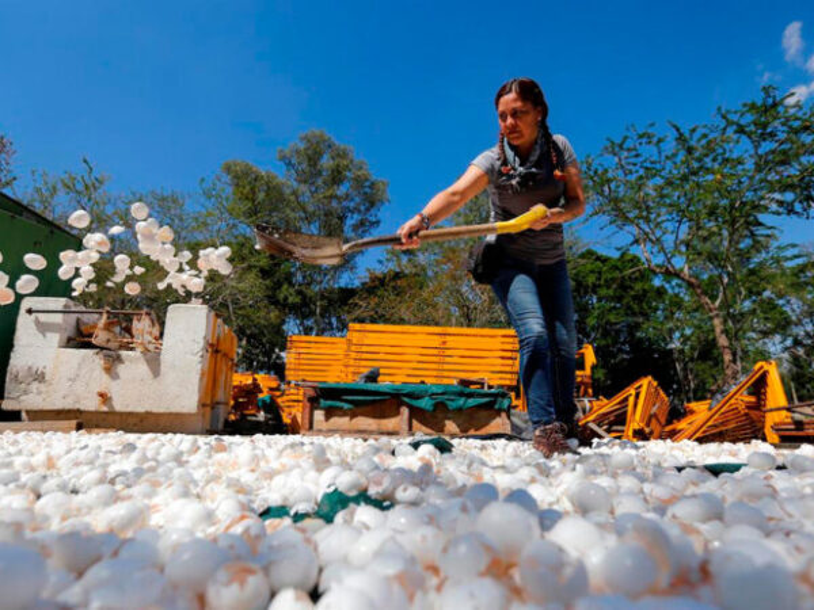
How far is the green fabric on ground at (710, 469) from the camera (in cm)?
175.0
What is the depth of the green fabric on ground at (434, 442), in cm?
243.0
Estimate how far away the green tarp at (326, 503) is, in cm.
115.4
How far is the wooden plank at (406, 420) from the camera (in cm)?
485.5
